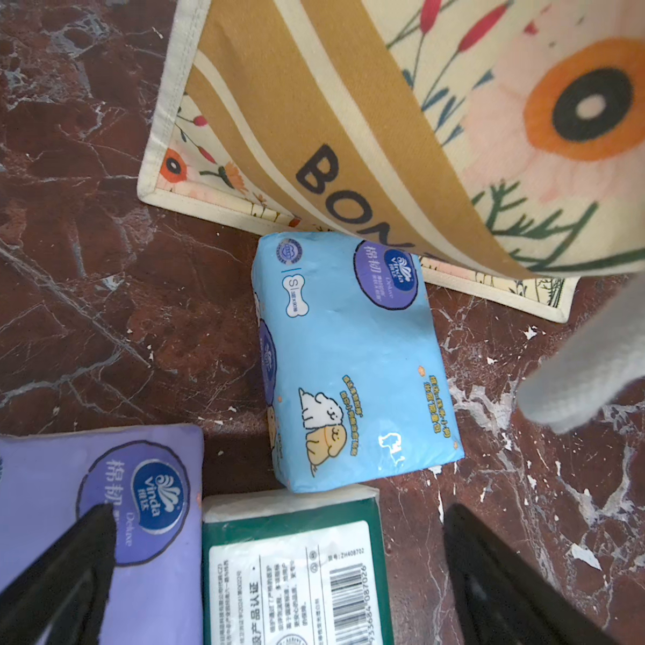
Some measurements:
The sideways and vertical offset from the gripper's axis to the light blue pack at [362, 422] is 4.1 centimeters right and 4.0 centimeters down.
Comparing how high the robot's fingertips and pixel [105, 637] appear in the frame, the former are higher.
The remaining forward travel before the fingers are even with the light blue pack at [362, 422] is 8.3 centimeters.
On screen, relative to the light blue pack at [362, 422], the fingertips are lower.
